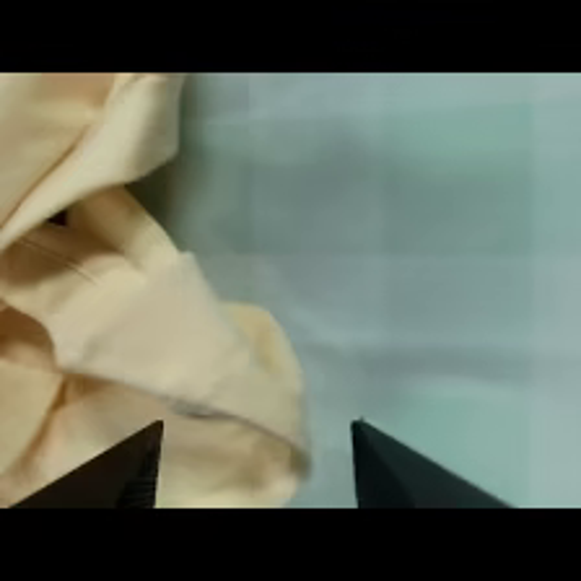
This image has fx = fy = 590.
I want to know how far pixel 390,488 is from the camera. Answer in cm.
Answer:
Roughly 15.9 cm
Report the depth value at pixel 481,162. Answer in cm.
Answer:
Roughly 17.2 cm
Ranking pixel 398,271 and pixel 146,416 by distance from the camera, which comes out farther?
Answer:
Pixel 146,416
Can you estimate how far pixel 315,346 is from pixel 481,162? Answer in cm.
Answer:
Roughly 7.4 cm
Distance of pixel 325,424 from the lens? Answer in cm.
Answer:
Roughly 19.4 cm
